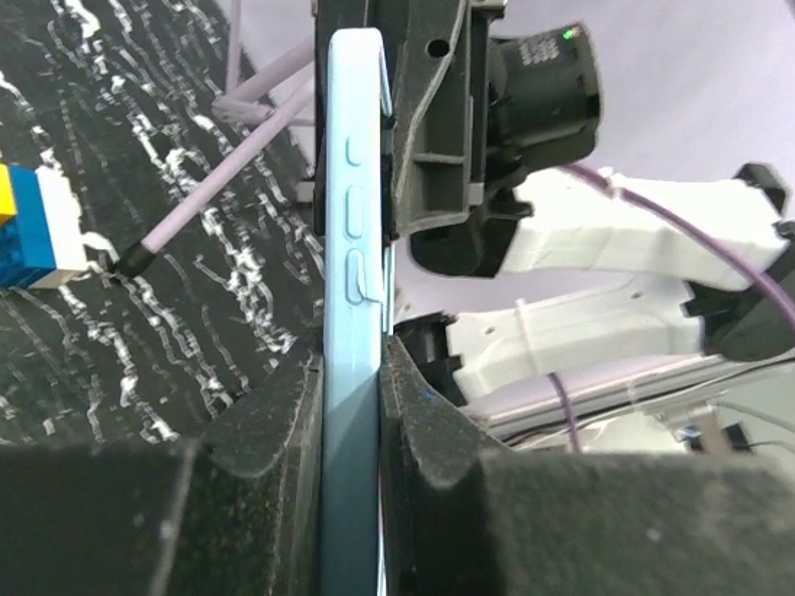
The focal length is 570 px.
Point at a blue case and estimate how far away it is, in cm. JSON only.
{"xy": [359, 84], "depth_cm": 13.1}
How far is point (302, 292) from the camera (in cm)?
61.4
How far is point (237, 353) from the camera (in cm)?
48.5
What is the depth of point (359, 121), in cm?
12.9
